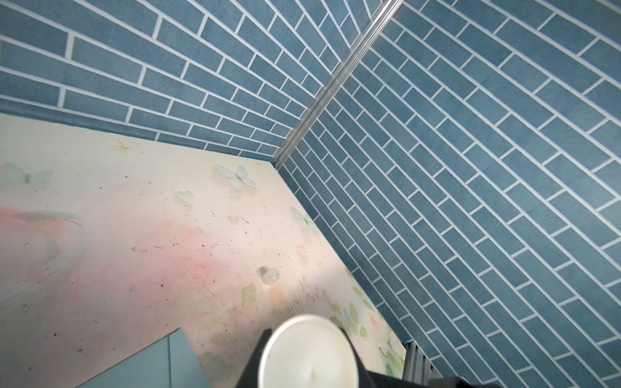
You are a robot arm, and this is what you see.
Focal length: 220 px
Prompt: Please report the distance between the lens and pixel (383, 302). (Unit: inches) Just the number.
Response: 27.3

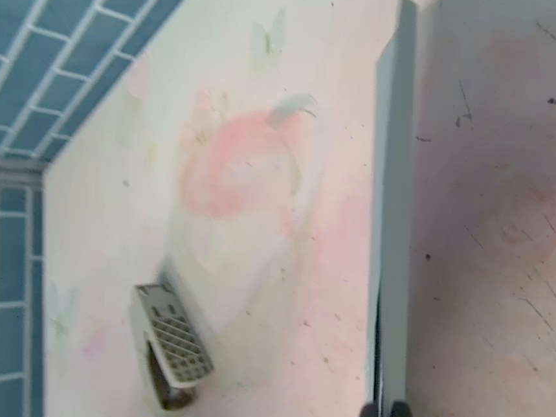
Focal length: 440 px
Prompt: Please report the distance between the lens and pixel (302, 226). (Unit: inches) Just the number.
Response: 11.8

